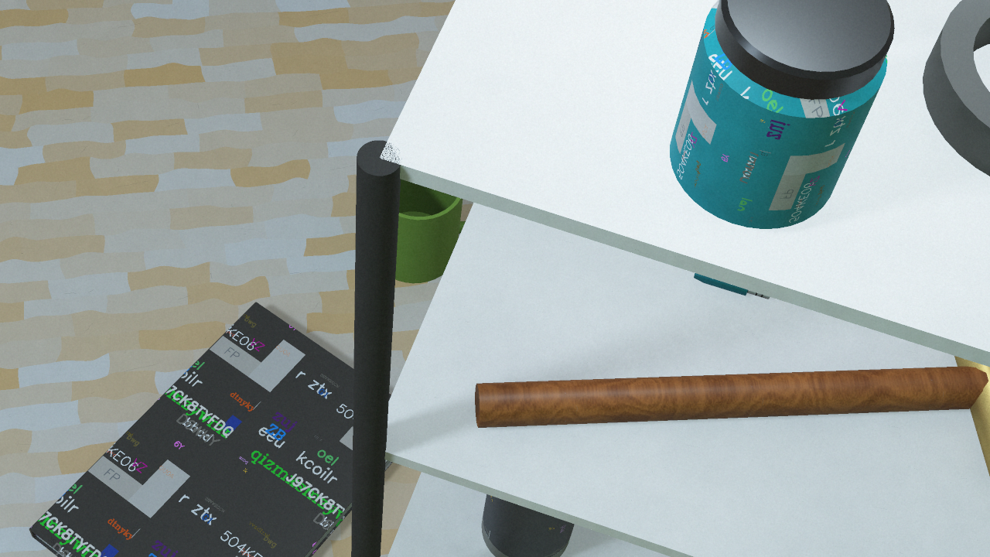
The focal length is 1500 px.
1. Depth to the jar seen at (777, 105), please.
A) 22 inches B) 35 inches C) 56 inches D) 13 inches
A) 22 inches
2. What's the distance to pixel (181, 371) from the camera position?
A) 46 inches B) 91 inches C) 23 inches D) 183 inches
A) 46 inches
3. The book seen at (223, 458) is how far from the camera?
A) 94 inches B) 44 inches C) 437 inches D) 203 inches
B) 44 inches
4. Which sits closer to the camera, pixel (473, 506) or pixel (793, 88), in this frame?
A) pixel (473, 506) B) pixel (793, 88)
B) pixel (793, 88)
5. How far back from the lens is pixel (462, 166)?
A) 15 inches B) 24 inches
B) 24 inches
